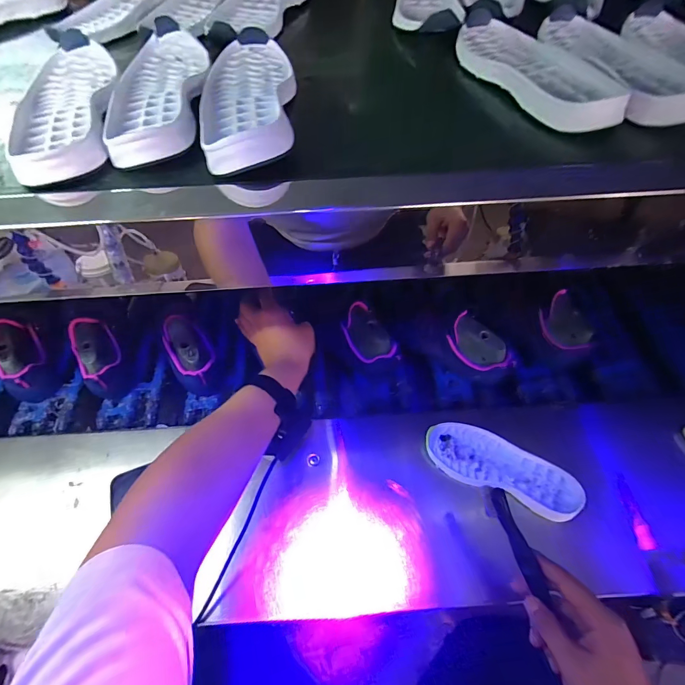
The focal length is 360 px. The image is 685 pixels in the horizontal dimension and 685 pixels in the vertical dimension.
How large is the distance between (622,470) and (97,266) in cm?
124.4

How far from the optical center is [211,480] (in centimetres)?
32.1

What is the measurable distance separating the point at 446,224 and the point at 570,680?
619 millimetres

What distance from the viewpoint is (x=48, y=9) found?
0.580m

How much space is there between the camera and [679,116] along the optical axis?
35.0 centimetres

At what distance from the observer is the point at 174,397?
2.051 ft

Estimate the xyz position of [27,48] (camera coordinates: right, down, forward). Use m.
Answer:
(-0.448, -0.417, 0.516)

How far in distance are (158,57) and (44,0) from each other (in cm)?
34.8

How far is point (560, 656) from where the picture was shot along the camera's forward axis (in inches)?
12.97

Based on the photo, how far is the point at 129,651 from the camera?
8.05 inches

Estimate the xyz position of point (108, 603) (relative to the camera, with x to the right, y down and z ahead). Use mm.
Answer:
(-143, 159, 222)

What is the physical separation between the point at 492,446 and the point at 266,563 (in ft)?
1.112

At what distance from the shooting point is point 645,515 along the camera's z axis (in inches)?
31.94

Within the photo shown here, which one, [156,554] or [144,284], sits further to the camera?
[144,284]

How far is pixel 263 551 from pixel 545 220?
901 mm

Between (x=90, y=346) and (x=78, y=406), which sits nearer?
(x=90, y=346)

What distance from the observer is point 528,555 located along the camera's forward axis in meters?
0.375

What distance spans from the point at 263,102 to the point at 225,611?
0.565 m

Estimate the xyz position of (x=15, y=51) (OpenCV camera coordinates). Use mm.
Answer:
(-460, -409, 511)

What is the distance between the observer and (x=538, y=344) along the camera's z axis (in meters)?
0.622

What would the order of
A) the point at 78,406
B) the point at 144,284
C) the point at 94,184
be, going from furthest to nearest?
the point at 144,284
the point at 78,406
the point at 94,184

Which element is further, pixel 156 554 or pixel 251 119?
pixel 251 119

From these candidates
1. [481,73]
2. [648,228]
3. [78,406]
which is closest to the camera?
[481,73]
